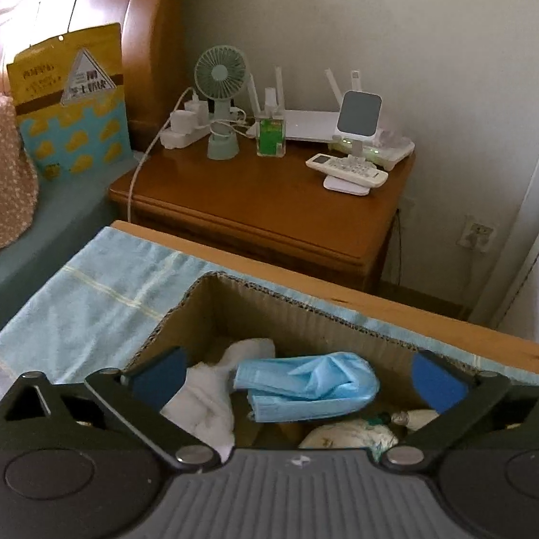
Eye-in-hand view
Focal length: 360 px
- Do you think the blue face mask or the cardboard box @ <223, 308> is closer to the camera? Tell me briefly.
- The blue face mask is in front.
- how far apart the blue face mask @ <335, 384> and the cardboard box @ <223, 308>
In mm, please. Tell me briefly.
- 95 millimeters
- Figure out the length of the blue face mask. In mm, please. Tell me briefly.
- My estimate is 76 millimeters.
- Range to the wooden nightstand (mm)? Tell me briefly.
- It's roughly 518 millimeters from the lens.
